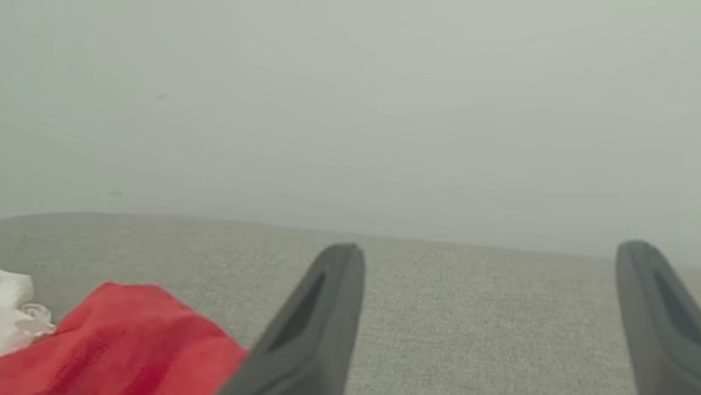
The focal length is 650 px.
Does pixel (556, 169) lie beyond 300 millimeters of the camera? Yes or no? Yes.
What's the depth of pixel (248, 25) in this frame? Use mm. Roughly 627 millimeters.
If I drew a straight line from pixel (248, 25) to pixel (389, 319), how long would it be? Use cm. Roughly 35.1 centimeters.
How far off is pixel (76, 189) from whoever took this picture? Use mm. Roughly 739 millimeters.
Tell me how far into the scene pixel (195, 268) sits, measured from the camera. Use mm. Roughly 453 millimeters.
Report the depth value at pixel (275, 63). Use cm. Roughly 63.4 centimeters.
